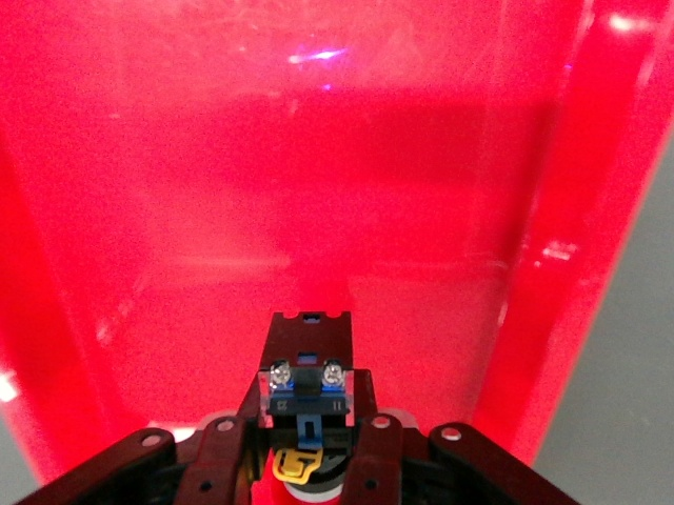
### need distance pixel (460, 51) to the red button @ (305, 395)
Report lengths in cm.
13.0 centimetres

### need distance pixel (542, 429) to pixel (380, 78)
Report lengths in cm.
18.0 centimetres

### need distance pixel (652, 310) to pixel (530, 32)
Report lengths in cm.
15.2 centimetres

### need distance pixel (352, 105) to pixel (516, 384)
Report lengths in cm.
15.1 centimetres

